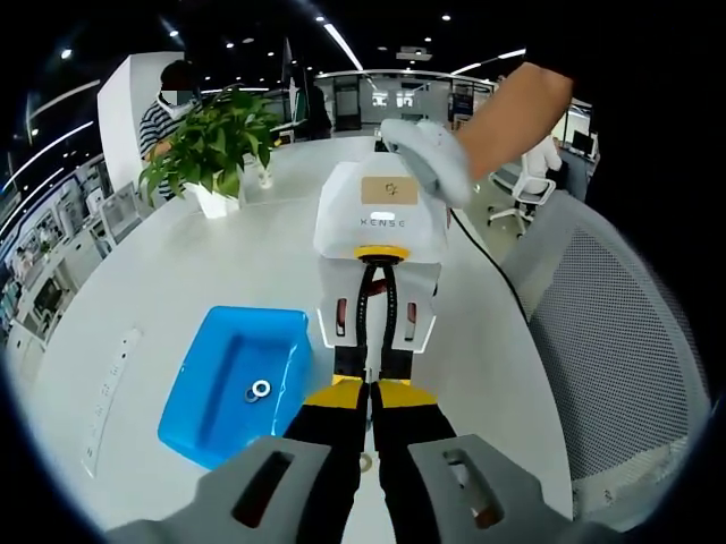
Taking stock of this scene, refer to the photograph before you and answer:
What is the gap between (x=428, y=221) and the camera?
100mm

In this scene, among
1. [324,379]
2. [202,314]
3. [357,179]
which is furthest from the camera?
[202,314]

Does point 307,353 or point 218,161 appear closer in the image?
point 307,353

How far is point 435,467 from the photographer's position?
0.144 ft

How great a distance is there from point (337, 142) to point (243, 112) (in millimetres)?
1009

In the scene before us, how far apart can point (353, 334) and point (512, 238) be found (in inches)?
81.15

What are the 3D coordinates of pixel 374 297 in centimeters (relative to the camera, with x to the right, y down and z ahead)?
(0.9, 3.1, 30.8)

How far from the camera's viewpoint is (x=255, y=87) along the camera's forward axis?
3.700 m

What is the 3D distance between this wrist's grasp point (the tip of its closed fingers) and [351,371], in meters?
0.047

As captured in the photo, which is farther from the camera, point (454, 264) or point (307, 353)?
point (454, 264)

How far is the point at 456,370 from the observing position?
0.222 meters

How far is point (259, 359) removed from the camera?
0.236 m

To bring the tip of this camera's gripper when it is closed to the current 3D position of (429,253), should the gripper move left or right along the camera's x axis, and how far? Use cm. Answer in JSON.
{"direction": "right", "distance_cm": 2.7}

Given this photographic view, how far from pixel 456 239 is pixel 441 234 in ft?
1.044

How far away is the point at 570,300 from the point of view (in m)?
0.218

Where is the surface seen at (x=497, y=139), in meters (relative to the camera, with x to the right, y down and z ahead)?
(0.130, -0.133, 0.188)

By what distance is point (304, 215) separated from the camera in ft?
1.665

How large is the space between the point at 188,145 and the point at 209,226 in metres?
0.224

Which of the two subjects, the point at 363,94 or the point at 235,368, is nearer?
the point at 235,368

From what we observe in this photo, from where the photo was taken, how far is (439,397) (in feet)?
0.659

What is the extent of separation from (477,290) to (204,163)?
23.10 inches

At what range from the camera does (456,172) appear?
10.1 cm

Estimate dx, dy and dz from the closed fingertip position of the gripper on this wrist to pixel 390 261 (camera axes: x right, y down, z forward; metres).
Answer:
(0.008, -0.064, 0.002)

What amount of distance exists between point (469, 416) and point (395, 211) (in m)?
0.199

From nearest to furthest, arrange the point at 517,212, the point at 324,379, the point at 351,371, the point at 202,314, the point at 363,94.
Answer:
the point at 351,371
the point at 324,379
the point at 202,314
the point at 517,212
the point at 363,94

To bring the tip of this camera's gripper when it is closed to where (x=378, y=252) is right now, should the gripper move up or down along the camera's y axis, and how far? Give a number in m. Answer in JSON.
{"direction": "up", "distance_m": 0.068}

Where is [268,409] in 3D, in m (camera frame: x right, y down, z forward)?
(-0.096, 0.132, 0.191)
